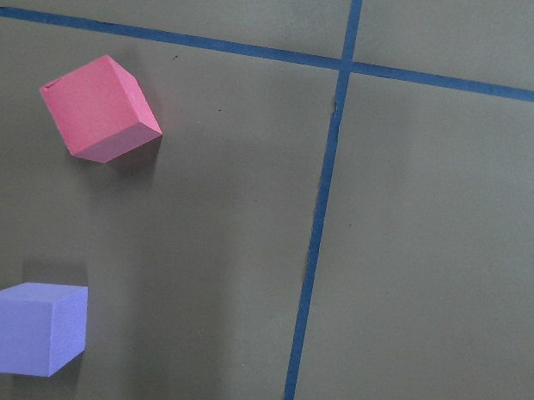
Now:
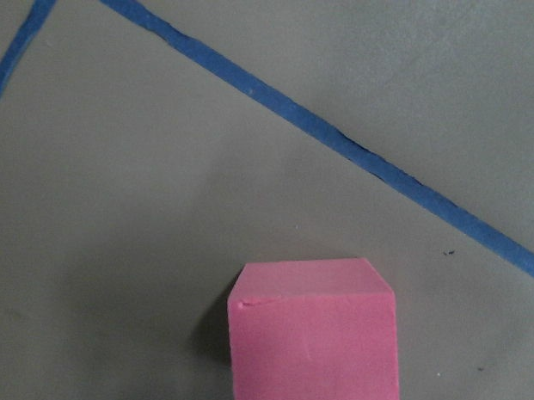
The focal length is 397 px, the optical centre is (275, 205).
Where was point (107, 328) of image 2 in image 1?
[20, 173]
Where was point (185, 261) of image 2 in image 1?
[46, 119]
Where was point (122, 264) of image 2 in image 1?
[15, 135]
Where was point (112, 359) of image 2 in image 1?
[29, 189]
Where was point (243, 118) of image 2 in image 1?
[47, 35]
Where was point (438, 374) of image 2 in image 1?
[200, 123]
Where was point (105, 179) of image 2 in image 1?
out of view
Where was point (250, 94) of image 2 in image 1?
[46, 22]
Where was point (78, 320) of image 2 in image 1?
[4, 175]
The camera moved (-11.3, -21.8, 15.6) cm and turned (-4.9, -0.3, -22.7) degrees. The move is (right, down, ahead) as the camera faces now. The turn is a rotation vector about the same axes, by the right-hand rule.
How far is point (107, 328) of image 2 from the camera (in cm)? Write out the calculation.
In image 1: (20, 173)
Lens distortion: small
Without the rotation = (20, 173) rotated by (4.9, 0.3, 22.7) degrees = (57, 42)
Disparity in y = 42 − 328 = -286 px
Pixels from centre = 42 − 205 = -163 px
Depth = (focal length × move down − pixels from centre × move ahead) ÷ disparity = (397 × (-21.8) − (-163) × 15.6) ÷ (-286) = (-8654.6 − (-2542.8)) ÷ (-286) = -6111.8 ÷ (-286) = 21.4 cm
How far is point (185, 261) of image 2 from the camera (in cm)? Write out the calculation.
In image 1: (46, 119)
Lens distortion: small
Without the rotation = (46, 119) rotated by (4.9, 0.3, 22.7) degrees = (101, -1)
Disparity in y = -1 − 261 = -262 px
Pixels from centre = -1 − 205 = -206 px
Depth = (focal length × move down − pixels from centre × move ahead) ÷ disparity = (397 × (-21.8) − (-206) × 15.6) ÷ (-262) = (-8654.6 − (-3213.6)) ÷ (-262) = -5441 ÷ (-262) = 20.8 cm
